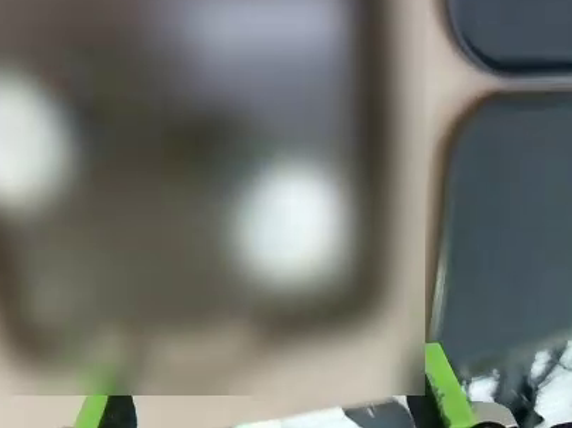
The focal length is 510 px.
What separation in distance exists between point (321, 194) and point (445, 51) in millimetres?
134

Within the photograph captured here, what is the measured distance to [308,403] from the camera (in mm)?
436

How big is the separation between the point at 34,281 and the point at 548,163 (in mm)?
416

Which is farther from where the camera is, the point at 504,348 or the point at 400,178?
the point at 504,348

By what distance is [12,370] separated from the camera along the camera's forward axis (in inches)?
14.17

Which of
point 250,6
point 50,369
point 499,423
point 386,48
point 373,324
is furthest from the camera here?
point 373,324

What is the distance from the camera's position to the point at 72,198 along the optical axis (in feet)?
1.028

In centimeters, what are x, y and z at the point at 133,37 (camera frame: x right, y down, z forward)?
(-8.9, -10.6, 28.3)

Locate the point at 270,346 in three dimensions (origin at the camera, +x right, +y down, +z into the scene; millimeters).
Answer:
(-11, 105, 399)

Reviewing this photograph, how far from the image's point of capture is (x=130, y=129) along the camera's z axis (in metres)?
0.306

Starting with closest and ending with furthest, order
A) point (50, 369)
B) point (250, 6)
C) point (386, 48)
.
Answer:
point (250, 6) → point (386, 48) → point (50, 369)

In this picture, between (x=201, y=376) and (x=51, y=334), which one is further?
(x=201, y=376)

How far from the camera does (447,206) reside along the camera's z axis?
1.264 ft

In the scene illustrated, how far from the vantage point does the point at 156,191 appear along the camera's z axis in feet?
1.068

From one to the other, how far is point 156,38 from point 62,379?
27.3cm

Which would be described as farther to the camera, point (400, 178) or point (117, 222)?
point (400, 178)

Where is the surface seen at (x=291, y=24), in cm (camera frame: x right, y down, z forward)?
(0.5, -11.7, 30.3)

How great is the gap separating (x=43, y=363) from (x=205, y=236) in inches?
6.68

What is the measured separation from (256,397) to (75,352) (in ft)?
0.513

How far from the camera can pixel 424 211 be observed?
1.260 ft

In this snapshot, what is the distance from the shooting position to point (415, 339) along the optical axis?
1.428 feet

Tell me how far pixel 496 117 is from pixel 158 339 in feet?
1.008

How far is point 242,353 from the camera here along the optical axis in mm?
395
